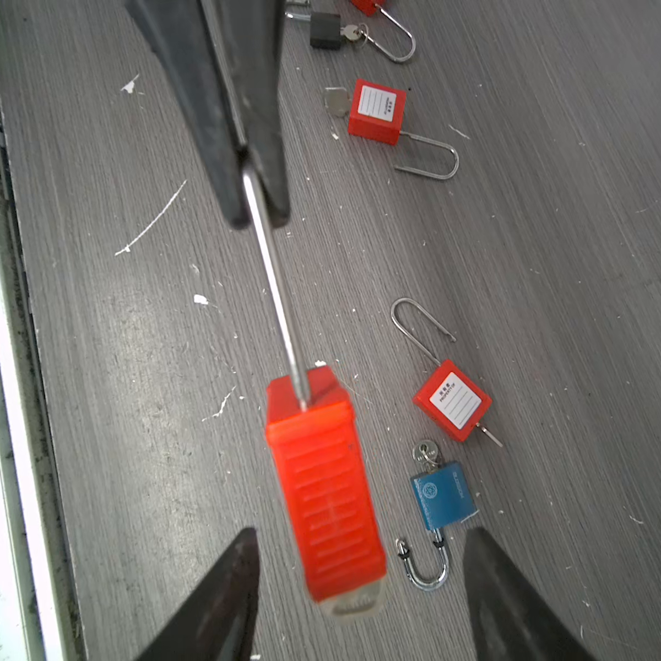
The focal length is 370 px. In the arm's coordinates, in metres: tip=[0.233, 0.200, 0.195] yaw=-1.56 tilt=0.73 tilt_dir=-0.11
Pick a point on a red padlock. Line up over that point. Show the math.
Red padlock: at (450, 397)
Going straight down, the gripper lands at: (361, 545)
Error right in the image ~ 0.085 m
Error up in the image ~ 0.052 m
Image right, in the arm's axes = (cos(yaw), sin(yaw)) = (cos(-1.56), sin(-1.56)) = (0.011, -1.000)
Image up, in the arm's axes = (-sin(yaw), cos(yaw)) = (1.000, 0.011)
Move = error right * image right + error up * image up = 0.085 * (0.011, -1.000) + 0.052 * (1.000, 0.011) = (0.053, -0.084) m
Target = tip + move = (0.233, 0.200) + (0.053, -0.084) = (0.286, 0.116) m
Distance to move = sqrt(0.053**2 + (-0.084)**2) = 0.099 m
Lined up to begin with (within 0.02 m)? 0.099 >= 0.02, so no
